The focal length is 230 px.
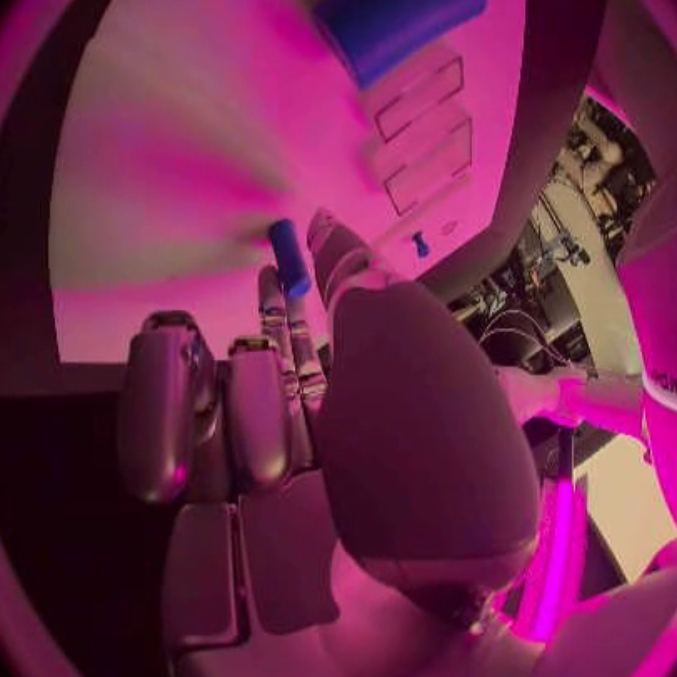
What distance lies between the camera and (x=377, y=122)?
93mm

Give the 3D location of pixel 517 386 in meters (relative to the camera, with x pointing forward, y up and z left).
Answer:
(0.382, -0.084, -0.384)

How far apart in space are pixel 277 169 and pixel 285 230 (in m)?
0.030

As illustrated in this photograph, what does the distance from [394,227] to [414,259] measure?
3.37 inches

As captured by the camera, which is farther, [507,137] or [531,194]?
[531,194]

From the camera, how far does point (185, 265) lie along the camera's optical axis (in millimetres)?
124

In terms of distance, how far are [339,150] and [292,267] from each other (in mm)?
61

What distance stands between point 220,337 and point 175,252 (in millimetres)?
117

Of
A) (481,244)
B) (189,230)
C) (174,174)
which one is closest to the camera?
(174,174)

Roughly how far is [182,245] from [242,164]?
54mm

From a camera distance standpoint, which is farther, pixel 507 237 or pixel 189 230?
pixel 507 237

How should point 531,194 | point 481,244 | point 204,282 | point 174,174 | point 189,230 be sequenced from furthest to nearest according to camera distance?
point 481,244
point 531,194
point 204,282
point 189,230
point 174,174

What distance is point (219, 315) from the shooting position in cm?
18.9

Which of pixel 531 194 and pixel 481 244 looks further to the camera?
pixel 481 244

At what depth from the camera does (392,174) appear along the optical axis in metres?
0.121

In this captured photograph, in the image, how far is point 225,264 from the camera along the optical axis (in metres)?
0.143

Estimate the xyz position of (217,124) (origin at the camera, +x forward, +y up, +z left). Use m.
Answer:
(0.072, 0.074, 0.054)

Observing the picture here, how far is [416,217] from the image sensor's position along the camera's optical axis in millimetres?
188

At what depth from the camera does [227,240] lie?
0.127 meters

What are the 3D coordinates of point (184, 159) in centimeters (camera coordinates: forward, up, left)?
(7.5, 6.4, 7.1)

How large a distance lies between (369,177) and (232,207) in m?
0.090

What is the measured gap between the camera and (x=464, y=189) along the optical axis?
18.2 centimetres

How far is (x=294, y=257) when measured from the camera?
0.123 m
